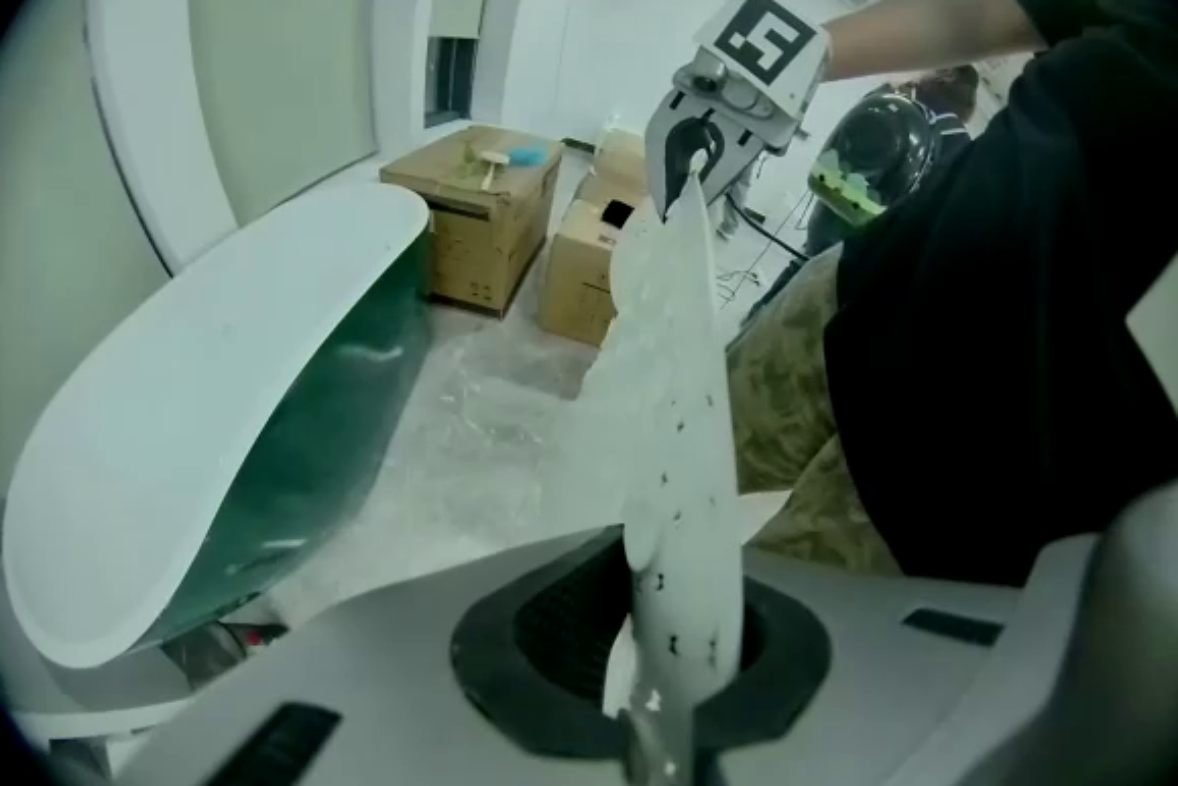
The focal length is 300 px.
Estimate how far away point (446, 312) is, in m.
1.163
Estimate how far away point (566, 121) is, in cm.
254.6
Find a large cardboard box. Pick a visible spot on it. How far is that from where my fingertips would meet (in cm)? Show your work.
Where the fingertips would meet: at (645, 508), depth ≈ 11.0 cm
Large cardboard box: at (574, 298), depth ≈ 109.7 cm
Ahead = object depth - fingertip depth = 109.7 - 11.0 = 98.7 cm
Right of the fingertips ≈ -19.1 cm
Down from the fingertips ≈ -31.0 cm
Straight-line distance = √(ahead² + right² + down²) = √(98.7² + (-19.1)² + (-31.0)²) = 105.2 cm
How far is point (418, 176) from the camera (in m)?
0.766
